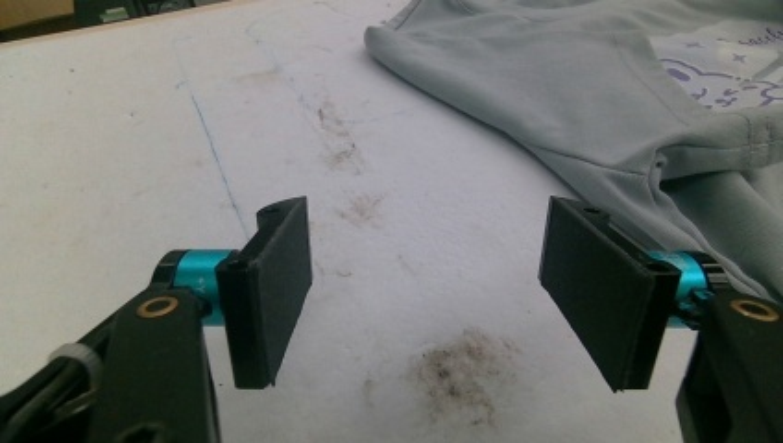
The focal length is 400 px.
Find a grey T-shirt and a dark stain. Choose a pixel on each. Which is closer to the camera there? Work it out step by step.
Grey T-shirt: at (628, 85), depth ≈ 20.5 cm
Dark stain: at (460, 373), depth ≈ 11.8 cm
Compare the depths: 11.8 < 20.5
Closer: dark stain
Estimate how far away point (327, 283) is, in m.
0.14
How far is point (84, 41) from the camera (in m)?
0.28
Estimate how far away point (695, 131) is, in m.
0.14
